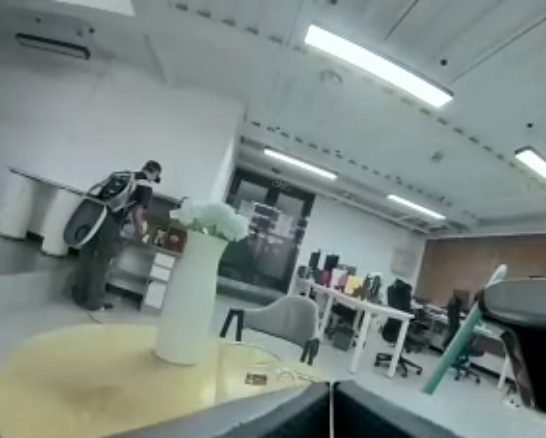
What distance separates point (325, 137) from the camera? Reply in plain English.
4.38 meters from the camera.
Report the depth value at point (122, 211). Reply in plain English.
Looks like 2.66 meters.
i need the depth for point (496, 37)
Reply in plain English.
Point (496, 37) sits about 1.61 meters away.
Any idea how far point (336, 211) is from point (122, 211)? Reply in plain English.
That's roughly 3.48 meters.
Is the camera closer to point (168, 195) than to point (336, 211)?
yes
